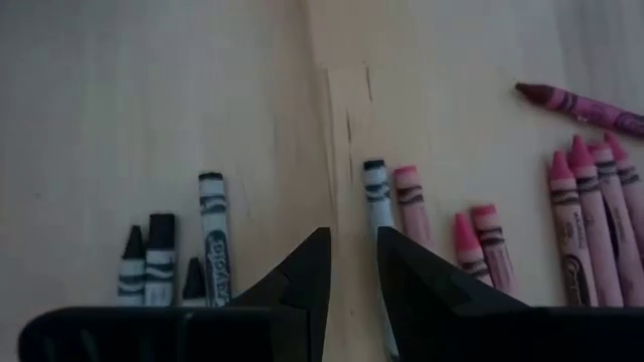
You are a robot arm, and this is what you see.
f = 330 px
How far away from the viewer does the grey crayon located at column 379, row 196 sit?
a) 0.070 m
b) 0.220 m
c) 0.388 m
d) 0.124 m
d
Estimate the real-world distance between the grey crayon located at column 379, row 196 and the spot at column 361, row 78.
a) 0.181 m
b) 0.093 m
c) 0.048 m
c
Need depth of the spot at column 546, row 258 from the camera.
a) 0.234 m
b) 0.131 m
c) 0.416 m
b
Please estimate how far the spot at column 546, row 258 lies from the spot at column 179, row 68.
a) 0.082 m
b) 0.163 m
b
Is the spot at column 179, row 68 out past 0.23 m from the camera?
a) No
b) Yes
a
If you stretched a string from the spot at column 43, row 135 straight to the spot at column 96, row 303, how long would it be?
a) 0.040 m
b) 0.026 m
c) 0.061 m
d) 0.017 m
c
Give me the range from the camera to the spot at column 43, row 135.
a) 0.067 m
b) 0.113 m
b
